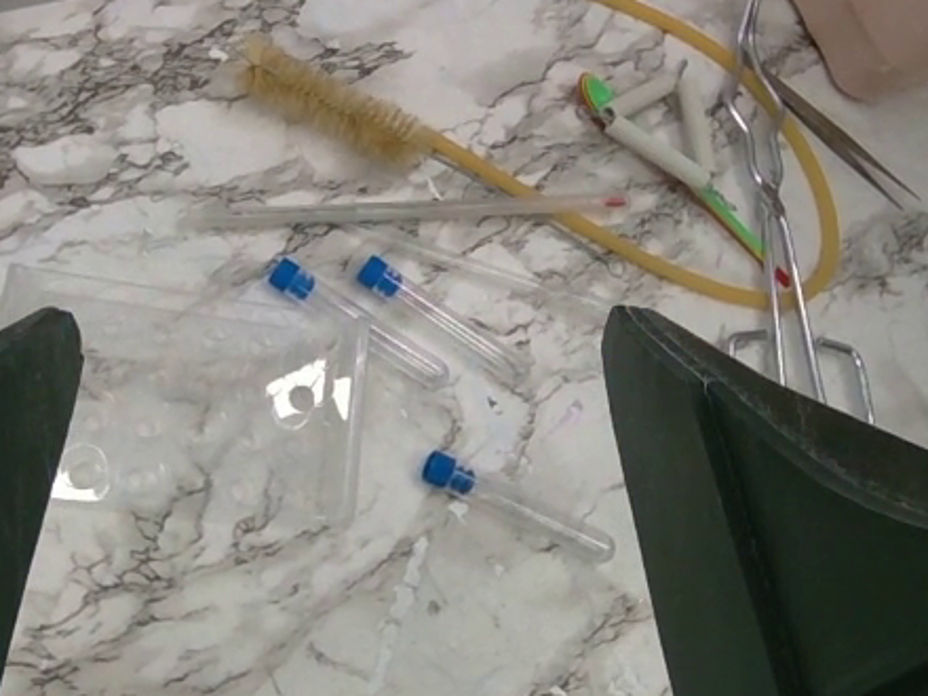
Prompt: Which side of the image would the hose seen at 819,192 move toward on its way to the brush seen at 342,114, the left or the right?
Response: left

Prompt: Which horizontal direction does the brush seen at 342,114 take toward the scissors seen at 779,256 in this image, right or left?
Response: right

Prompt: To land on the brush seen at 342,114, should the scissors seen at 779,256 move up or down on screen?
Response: up

